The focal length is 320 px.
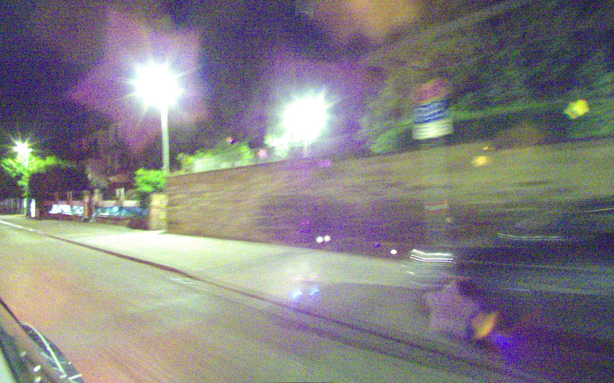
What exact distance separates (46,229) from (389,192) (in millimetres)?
16237

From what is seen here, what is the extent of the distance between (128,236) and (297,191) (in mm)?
6909

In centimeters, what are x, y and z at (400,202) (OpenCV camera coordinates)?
(230, 28, 746)

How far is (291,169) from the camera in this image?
9.48 m

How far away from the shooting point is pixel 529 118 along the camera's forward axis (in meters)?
7.22

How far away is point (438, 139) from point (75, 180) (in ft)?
102

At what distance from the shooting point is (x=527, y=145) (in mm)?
6132

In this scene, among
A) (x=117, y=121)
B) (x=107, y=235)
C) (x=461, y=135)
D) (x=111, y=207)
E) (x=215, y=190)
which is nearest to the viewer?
(x=461, y=135)

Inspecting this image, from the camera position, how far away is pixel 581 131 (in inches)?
265

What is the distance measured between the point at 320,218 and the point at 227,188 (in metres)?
3.90

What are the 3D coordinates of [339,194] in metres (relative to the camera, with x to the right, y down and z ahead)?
(1.00, 0.11, 8.48)

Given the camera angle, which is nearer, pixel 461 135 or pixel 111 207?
pixel 461 135

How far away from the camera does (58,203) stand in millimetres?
23998

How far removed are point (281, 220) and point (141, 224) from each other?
31.3 feet

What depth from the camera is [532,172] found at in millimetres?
6042

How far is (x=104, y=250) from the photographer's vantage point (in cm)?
939

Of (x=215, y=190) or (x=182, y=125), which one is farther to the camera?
(x=182, y=125)

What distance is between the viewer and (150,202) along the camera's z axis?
1437cm

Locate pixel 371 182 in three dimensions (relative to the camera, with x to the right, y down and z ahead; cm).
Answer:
(172, -20, 800)

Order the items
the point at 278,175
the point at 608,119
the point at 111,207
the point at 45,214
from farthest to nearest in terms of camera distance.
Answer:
the point at 45,214, the point at 111,207, the point at 278,175, the point at 608,119

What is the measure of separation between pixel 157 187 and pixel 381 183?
10939mm

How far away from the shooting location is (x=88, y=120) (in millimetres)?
39229

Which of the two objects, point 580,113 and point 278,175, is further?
point 278,175
